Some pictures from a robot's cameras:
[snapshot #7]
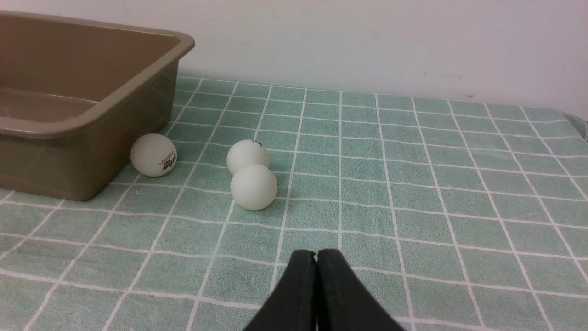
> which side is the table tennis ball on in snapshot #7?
Left
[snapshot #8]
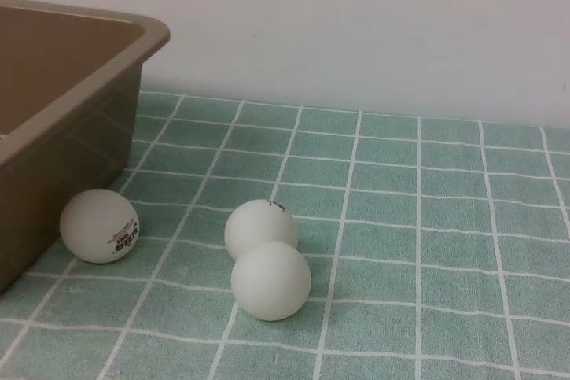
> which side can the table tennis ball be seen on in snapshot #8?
Left
